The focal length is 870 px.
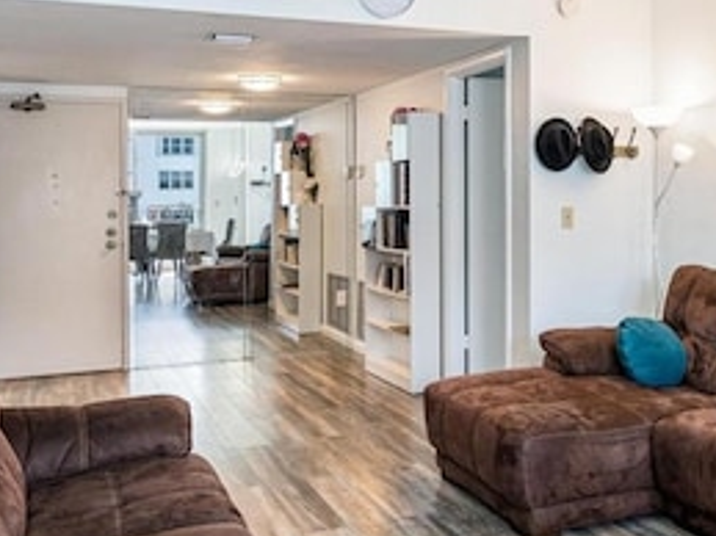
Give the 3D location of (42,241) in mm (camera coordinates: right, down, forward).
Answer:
(-2288, -217, 6751)

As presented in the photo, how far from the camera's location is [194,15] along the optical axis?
395 centimetres

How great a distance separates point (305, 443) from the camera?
15.3 feet

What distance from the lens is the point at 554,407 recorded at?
11.3ft

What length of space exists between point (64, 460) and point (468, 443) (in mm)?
1495

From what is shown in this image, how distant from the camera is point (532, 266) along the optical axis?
177 inches

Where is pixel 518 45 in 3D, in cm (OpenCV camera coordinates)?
(86, -118, 448)

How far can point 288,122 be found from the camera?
9.47 meters

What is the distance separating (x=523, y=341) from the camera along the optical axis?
4623mm

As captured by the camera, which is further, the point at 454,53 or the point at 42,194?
the point at 42,194

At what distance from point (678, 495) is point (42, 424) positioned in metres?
2.25

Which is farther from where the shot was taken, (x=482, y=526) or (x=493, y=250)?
(x=493, y=250)

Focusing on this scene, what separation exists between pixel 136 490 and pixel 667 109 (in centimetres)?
303

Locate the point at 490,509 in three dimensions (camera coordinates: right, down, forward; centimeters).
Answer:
(55, 97, 357)

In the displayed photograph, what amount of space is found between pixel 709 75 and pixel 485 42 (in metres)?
1.20

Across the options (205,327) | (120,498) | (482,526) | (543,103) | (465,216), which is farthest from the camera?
(205,327)

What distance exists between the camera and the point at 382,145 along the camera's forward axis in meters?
6.62

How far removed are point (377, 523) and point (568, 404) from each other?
879 mm

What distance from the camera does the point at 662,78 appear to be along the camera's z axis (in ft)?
14.8

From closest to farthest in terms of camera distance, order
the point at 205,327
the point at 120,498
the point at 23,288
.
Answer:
the point at 120,498, the point at 23,288, the point at 205,327

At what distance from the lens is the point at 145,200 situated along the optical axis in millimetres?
13454

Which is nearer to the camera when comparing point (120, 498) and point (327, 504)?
point (120, 498)

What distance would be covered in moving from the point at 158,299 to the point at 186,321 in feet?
5.88
